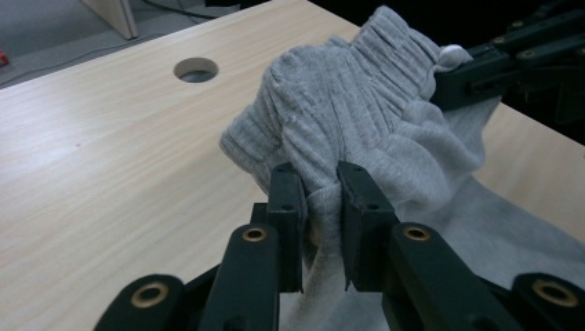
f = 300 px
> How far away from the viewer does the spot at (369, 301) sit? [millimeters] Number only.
207
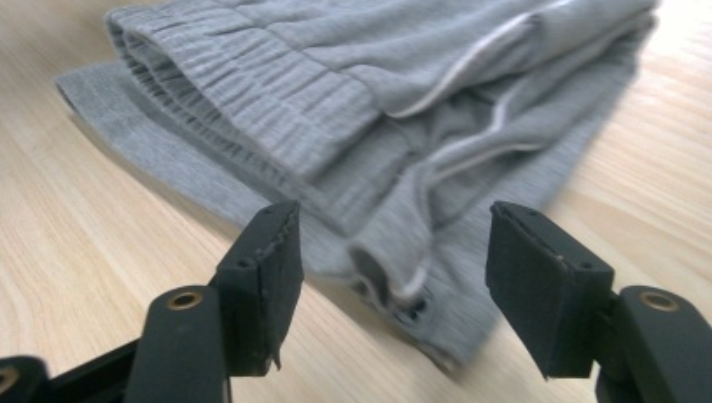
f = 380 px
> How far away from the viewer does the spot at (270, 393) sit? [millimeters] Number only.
132
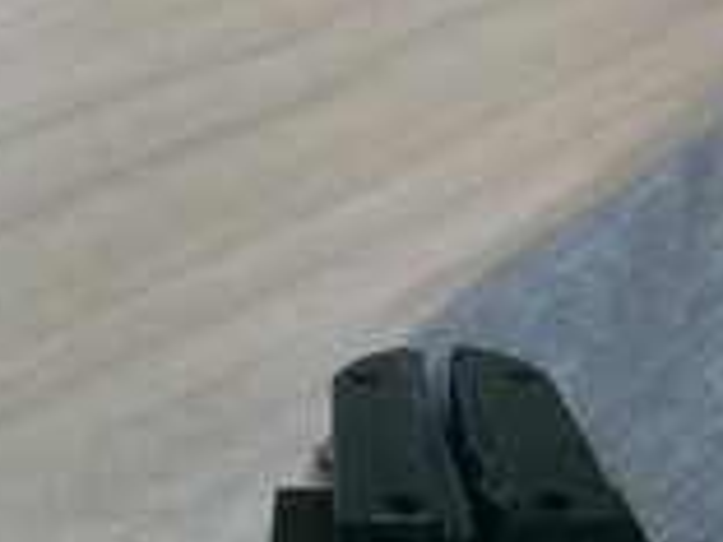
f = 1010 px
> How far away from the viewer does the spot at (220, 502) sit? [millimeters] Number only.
121
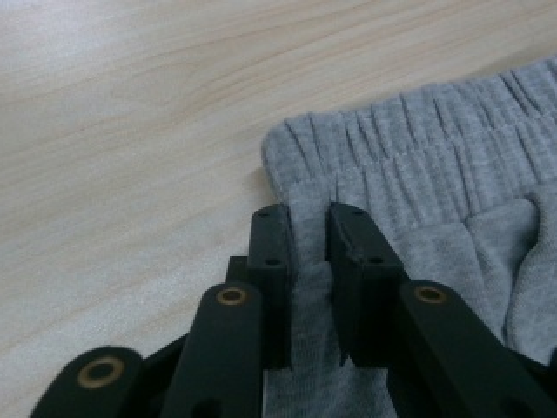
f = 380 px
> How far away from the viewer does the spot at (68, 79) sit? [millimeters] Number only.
133
